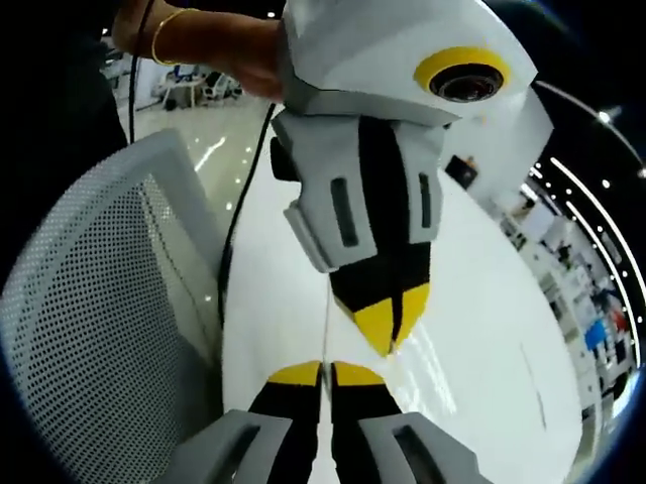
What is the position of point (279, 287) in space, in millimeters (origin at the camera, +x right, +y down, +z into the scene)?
(-51, 34, 237)

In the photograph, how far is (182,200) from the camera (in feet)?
0.583

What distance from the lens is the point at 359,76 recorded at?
4.2 cm

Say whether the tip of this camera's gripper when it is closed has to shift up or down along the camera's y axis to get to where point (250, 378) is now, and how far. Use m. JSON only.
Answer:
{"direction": "down", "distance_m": 0.052}

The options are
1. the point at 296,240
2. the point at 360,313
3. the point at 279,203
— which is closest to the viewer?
the point at 360,313

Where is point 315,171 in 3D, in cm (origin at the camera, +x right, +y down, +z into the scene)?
(-0.3, -3.1, 7.4)

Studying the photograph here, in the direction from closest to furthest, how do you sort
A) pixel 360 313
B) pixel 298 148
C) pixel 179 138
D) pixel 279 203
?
pixel 298 148
pixel 360 313
pixel 179 138
pixel 279 203

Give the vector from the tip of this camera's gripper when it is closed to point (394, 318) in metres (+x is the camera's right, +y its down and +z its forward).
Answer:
(0.027, -0.023, -0.019)

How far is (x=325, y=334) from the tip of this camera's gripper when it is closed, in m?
0.083

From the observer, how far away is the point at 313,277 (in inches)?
10.34

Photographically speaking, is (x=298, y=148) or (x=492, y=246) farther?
(x=492, y=246)

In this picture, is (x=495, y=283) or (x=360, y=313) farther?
(x=495, y=283)

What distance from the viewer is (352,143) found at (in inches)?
2.93

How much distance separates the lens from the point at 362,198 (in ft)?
0.271

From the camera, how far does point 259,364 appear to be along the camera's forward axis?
17.2 centimetres

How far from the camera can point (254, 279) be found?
9.18 inches

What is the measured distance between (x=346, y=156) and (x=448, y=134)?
11.022 ft

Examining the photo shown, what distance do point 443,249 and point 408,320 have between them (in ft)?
1.321

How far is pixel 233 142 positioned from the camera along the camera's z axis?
2.213m

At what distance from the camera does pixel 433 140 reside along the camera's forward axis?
0.276 ft

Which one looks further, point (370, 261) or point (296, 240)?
point (296, 240)

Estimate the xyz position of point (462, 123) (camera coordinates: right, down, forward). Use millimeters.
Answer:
(1916, -1859, 2050)

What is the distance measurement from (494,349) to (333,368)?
367 mm

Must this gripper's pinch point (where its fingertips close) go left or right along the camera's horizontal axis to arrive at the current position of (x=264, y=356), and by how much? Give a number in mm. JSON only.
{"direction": "left", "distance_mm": 66}

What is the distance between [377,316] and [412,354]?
0.587ft

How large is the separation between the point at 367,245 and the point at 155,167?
192 mm

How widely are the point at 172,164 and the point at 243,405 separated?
0.752 feet
